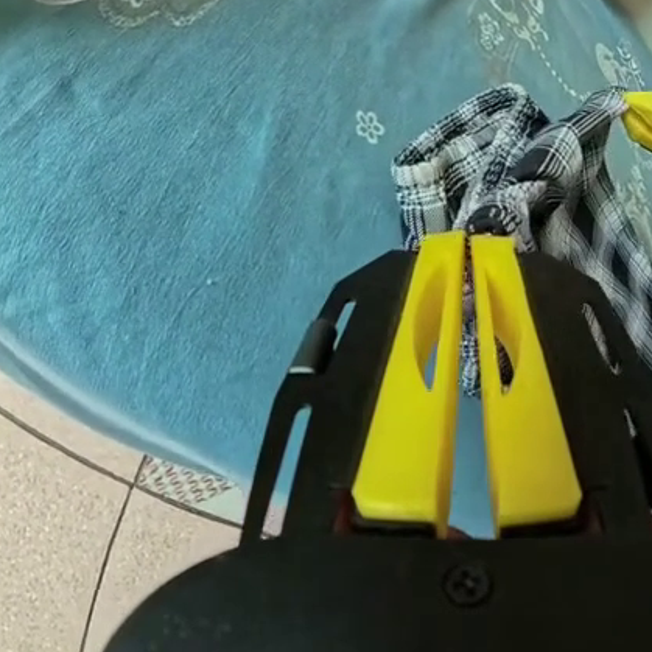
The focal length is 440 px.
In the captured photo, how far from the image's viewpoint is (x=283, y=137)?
24.0 cm

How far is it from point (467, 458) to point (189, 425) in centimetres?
17.0

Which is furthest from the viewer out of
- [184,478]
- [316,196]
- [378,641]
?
[184,478]

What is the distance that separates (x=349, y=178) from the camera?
0.26 m

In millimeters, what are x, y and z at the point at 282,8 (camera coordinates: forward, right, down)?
(249, -43, -205)

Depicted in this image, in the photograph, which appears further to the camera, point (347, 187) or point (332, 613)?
point (347, 187)

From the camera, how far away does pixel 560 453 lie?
0.07 metres

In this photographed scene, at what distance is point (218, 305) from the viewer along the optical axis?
0.702 ft

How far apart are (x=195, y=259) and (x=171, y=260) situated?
0.037 ft

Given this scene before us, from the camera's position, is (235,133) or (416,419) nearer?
(416,419)

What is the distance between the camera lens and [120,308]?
0.636 feet

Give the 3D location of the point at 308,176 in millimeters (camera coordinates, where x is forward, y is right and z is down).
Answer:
(246, -12, -84)

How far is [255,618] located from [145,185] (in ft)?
0.64

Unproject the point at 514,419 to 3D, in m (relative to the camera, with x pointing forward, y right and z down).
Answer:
(0.071, 0.032, 0.017)

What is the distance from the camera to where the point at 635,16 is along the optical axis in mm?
647

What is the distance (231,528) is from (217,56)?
742 millimetres

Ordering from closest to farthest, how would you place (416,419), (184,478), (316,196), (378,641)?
(378,641), (416,419), (316,196), (184,478)

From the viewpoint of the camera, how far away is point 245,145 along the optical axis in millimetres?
228

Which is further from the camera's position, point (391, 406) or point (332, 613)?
point (391, 406)

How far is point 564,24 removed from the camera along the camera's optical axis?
472mm

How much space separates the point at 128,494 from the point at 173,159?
0.67 metres

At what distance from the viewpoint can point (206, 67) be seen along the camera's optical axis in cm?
22.1

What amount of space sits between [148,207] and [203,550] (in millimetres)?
705
